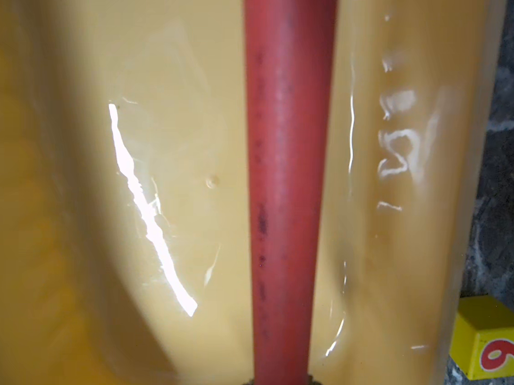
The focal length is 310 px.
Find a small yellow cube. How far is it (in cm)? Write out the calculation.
Position in the image: (487, 335)
Endpoints: (482, 379), (498, 301)
Span in the image = sqrt((498 - 482)**2 + (379 - 301)**2) = 80 px
True span ~ 3.9 cm
Distance = focal length * true span / span in the image = 310 * 3.9 / 80 = 15.1 cm
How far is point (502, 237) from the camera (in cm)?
16.1
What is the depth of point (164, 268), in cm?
15.2
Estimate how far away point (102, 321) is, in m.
0.151
